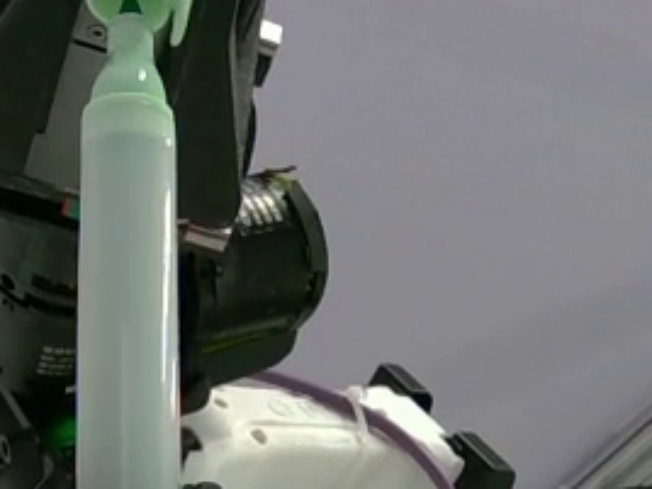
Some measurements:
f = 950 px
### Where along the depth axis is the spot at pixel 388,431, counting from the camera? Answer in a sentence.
The camera depth at the spot at pixel 388,431 is 45.9 centimeters.

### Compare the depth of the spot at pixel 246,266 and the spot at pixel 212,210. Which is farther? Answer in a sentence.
Of the spot at pixel 246,266 and the spot at pixel 212,210, the more remote from the camera is the spot at pixel 246,266.

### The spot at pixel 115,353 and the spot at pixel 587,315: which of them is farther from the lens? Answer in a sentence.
Of the spot at pixel 115,353 and the spot at pixel 587,315, the more distant from the viewpoint is the spot at pixel 587,315.

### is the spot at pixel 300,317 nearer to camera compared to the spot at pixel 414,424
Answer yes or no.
Yes.

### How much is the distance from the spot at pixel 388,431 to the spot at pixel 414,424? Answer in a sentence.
The vector from the spot at pixel 388,431 to the spot at pixel 414,424 has a length of 2.5 centimeters.

